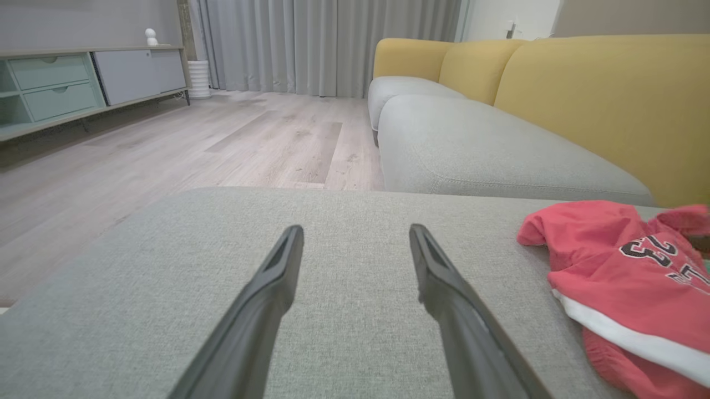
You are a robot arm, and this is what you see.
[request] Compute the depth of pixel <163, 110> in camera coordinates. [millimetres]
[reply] 2318 millimetres
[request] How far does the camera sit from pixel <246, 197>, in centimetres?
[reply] 36.9 centimetres
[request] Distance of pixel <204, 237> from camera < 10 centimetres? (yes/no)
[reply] no
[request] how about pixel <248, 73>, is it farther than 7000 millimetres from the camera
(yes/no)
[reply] no
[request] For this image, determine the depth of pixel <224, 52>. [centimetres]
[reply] 319.5 centimetres
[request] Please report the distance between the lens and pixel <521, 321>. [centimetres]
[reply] 20.0 centimetres
